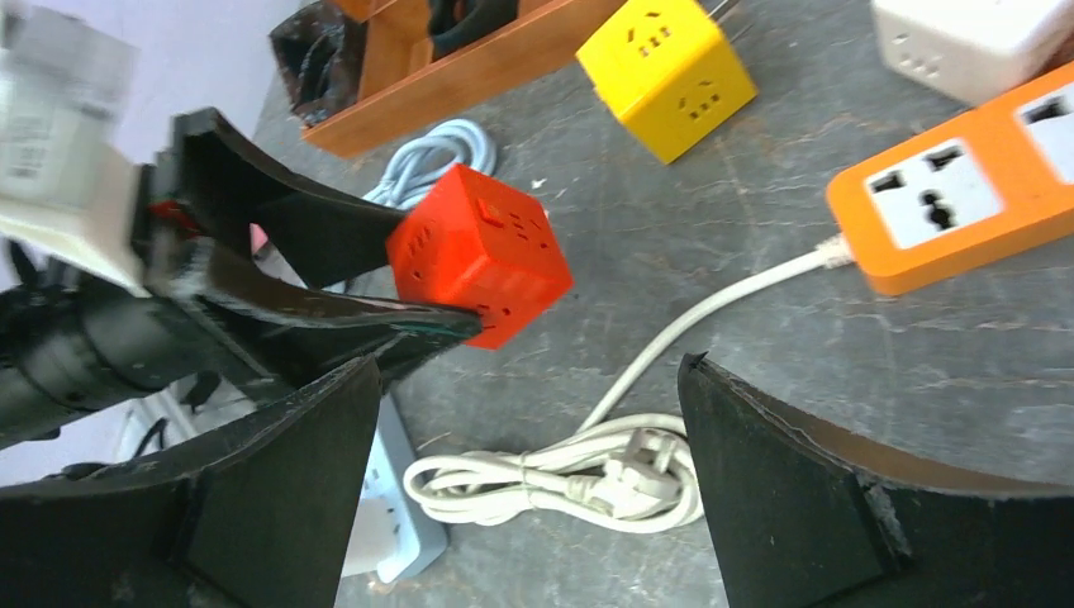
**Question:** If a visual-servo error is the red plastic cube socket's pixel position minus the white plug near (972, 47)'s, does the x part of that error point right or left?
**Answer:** Left

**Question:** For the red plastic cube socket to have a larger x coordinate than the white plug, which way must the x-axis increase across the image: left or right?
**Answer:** Left

